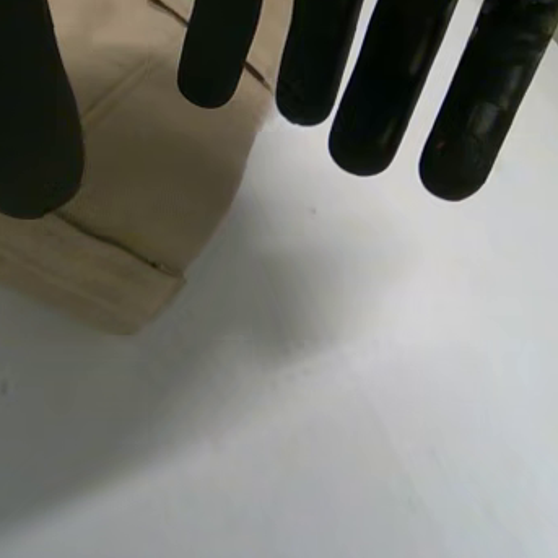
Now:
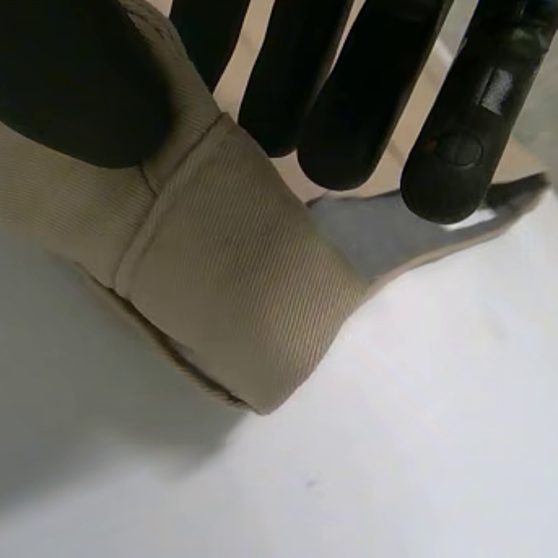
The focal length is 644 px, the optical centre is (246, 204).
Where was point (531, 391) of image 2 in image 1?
[524, 207]
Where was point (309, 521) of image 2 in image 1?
[315, 229]
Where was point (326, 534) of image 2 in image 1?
[327, 239]
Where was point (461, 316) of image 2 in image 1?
hidden
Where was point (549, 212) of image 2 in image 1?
out of view
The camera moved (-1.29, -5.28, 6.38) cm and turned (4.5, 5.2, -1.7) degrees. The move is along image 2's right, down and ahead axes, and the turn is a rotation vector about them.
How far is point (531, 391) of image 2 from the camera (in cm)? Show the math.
Same point in image 1: (524, 207)
Lens distortion: small
Without the rotation = (524, 207) rotated by (-4.5, -5.2, 1.7) degrees = (457, 264)
Parallax in y = 264 − 391 = -127 px
Pixels from centre = 264 − 204 = 60 px
Depth = (focal length × move down − pixels from centre × move ahead) / parallax = (644 × (-5.28) − 60 × 6.38) / (-127) = (-3400.32 − 382.8) / (-127) = -3783.12 / (-127) = 29.8 cm
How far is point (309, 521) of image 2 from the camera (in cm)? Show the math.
Same point in image 1: (315, 229)
Lens distortion: small
Without the rotation = (315, 229) rotated by (-4.5, -5.2, 1.7) degrees = (255, 281)
Parallax in y = 281 − 521 = -240 px
Pixels from centre = 281 − 204 = 77 px
Depth = (focal length × move down − pixels from centre × move ahead) / parallax = (644 × (-5.28) − 77 × 6.38) / (-240) = (-3400.32 − 491.26) / (-240) = -3891.58 / (-240) = 16.2 cm
